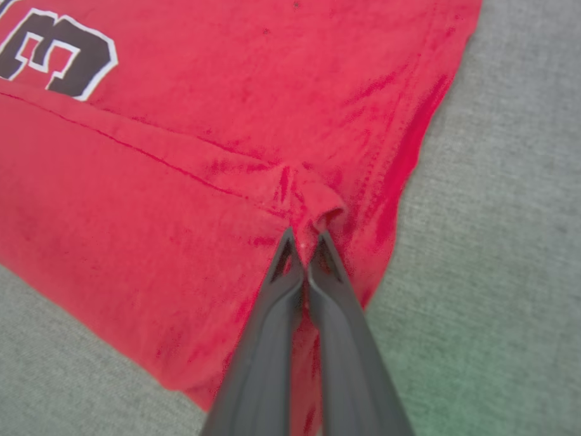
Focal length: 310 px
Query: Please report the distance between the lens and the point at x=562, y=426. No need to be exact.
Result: 8 cm.
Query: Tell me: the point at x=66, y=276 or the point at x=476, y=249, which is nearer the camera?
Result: The point at x=476, y=249.
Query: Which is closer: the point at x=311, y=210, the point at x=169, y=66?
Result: The point at x=311, y=210.
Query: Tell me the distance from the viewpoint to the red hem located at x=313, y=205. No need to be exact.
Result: 10 cm.
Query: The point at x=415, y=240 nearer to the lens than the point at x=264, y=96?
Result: Yes.
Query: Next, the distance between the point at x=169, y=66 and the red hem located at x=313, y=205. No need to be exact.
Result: 9 cm.
